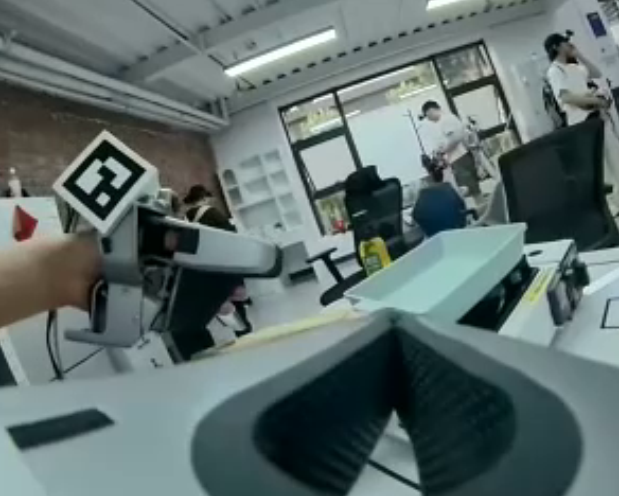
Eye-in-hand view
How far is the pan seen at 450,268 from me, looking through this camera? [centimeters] Approx. 44.1 centimeters.
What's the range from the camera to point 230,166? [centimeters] Approx. 447.8 centimeters.
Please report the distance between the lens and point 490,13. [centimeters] Approx. 304.1 centimeters.
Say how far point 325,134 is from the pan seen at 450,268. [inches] Approx. 152.7 inches.
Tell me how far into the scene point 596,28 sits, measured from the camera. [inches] Approx. 100.3 inches.
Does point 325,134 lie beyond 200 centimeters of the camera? Yes.
